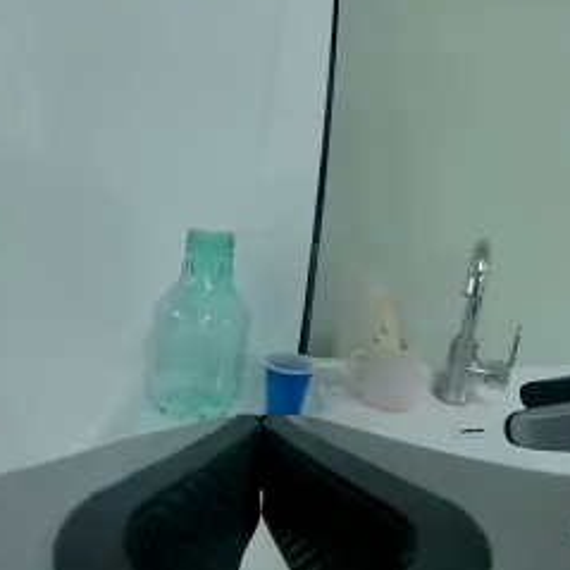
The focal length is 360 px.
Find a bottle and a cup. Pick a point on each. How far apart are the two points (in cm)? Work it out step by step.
Bottle: at (199, 339), depth ≈ 43.3 cm
Cup: at (289, 373), depth ≈ 45.7 cm
Difference in the image plane ≈ 12.6 cm
Depth difference = 45.7 − 43.3 = 2.4 cm
Total distance = √(difference in the image plane² + depth difference²) = √(12.6² + 2.4²) = 12.8 cm
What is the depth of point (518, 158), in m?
0.716
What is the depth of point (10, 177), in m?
0.605
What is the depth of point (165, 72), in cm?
59.3
